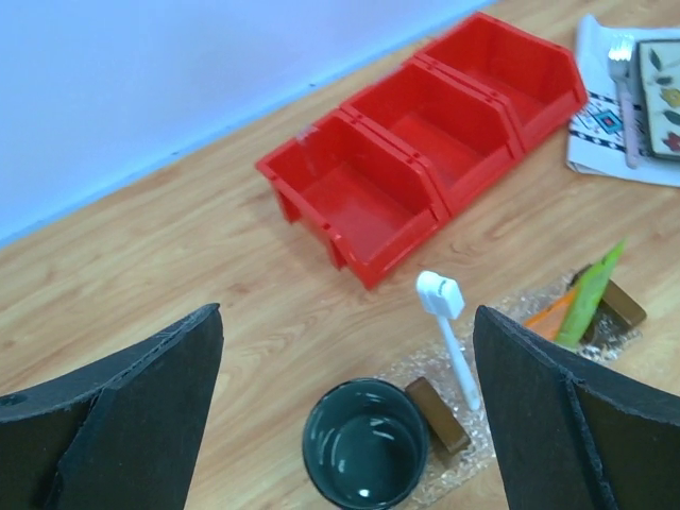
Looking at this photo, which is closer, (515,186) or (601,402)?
(601,402)

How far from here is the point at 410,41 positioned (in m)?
0.715

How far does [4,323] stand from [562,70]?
718mm

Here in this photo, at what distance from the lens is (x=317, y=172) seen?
0.560 meters

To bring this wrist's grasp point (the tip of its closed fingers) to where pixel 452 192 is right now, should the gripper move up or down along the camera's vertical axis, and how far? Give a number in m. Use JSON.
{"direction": "up", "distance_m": 0.084}

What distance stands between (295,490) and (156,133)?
1.611 ft

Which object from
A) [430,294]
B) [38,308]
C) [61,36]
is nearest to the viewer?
[430,294]

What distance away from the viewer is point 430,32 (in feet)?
2.363

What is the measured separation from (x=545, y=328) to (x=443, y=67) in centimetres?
36.1

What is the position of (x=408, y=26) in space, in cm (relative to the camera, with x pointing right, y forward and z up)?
(10.8, 71.8, 35.9)

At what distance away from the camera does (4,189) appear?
0.587 meters

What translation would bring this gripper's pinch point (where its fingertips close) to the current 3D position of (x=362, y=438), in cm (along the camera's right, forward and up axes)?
(1.8, 24.7, -14.0)

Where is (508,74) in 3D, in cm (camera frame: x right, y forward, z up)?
(22.2, 59.9, 23.8)

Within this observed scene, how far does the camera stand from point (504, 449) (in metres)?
0.117

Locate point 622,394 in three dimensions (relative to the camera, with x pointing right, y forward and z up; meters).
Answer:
(0.049, 0.078, -0.024)

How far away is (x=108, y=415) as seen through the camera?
7.8 centimetres

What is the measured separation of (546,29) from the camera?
2.199 feet

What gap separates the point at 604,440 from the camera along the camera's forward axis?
0.236ft

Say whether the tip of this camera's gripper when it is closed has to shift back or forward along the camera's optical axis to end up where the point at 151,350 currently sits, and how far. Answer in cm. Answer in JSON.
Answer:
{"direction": "back", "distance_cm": 4.7}

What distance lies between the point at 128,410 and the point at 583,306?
1.013ft

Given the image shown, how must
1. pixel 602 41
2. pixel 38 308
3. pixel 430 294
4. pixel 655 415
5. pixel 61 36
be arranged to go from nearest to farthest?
pixel 655 415, pixel 430 294, pixel 61 36, pixel 38 308, pixel 602 41

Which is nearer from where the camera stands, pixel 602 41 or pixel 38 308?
pixel 38 308

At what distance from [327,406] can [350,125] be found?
308 mm

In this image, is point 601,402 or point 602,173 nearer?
point 601,402

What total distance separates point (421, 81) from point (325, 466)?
17.44 inches

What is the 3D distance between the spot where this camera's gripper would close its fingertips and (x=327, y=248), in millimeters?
339

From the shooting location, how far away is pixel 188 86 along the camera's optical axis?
61.3 cm
